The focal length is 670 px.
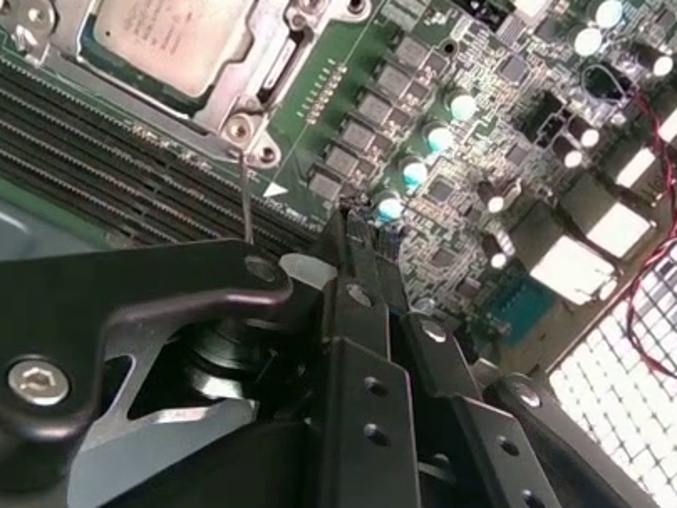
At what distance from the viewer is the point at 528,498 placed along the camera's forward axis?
86 mm

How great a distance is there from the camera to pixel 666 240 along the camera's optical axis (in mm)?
210

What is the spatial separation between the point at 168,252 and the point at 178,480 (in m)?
0.043

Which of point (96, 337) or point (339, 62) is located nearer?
point (96, 337)

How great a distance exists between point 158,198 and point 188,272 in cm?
13.6

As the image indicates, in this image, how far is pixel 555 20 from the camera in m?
0.211

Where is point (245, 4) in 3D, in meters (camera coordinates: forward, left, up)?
(0.199, 0.028, 0.074)

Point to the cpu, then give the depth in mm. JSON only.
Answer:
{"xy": [171, 2], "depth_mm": 197}

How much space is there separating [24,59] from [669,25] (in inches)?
8.01

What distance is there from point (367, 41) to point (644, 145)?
0.094 metres

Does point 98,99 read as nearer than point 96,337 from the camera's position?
No

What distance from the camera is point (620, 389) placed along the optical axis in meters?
0.197

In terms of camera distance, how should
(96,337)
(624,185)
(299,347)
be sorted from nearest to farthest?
1. (96,337)
2. (299,347)
3. (624,185)

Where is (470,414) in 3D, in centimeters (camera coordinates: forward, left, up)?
(10.0, -2.0, -2.4)

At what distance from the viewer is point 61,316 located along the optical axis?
81 mm

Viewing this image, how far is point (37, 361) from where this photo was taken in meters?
0.073

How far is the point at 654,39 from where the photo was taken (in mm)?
214

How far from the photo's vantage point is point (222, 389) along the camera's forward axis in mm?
111
